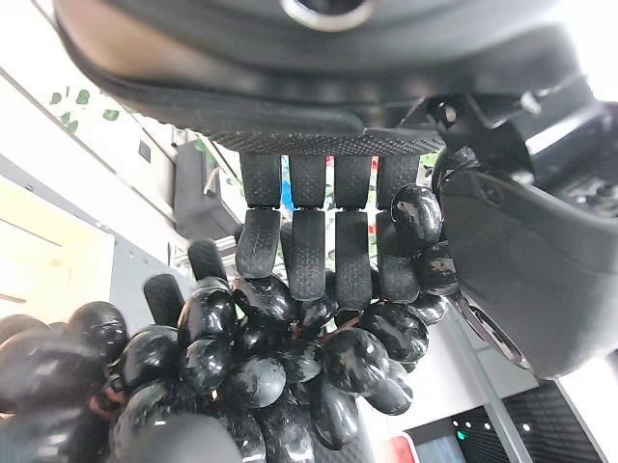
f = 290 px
Q1. Has the spot at (317, 275) got more than 300 mm of space between it and the camera? True or false?
A1. false

Q2. Has the spot at (604, 246) got more than 100 mm of space between it and the camera? True or false?
A2. false

Q3. Has the spot at (512, 175) got more than 100 mm of space between it and the camera? True or false?
A3. false

Q4. Has the spot at (148, 282) got more than 300 mm of space between it and the camera? True or false?
A4. false

